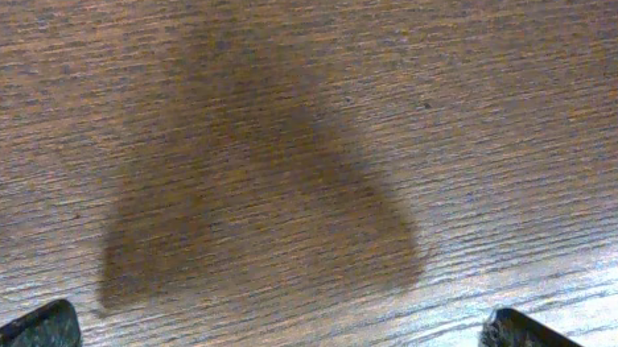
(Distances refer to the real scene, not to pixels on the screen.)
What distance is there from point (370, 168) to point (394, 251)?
2.3 cm

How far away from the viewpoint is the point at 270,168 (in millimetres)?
106

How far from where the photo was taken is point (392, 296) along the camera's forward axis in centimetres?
11.4

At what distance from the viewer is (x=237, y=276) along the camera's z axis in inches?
4.25

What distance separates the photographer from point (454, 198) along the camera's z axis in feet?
0.371

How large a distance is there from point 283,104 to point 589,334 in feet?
0.353

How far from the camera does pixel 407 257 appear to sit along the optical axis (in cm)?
11.3

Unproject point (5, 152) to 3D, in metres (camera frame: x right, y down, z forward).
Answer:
(-0.071, -0.005, 0.097)

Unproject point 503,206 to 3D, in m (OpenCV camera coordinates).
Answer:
(0.051, 0.009, 0.115)

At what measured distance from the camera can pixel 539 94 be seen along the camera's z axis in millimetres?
113

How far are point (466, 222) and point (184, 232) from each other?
0.073 meters

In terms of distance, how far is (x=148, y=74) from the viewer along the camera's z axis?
3.93 inches

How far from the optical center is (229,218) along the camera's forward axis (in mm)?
106

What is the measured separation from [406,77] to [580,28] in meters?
0.048

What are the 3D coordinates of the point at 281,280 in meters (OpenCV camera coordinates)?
(-0.007, 0.027, 0.109)

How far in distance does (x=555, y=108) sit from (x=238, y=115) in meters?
0.082

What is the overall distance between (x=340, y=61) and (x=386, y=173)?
3.0 cm

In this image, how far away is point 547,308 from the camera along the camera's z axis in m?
0.120
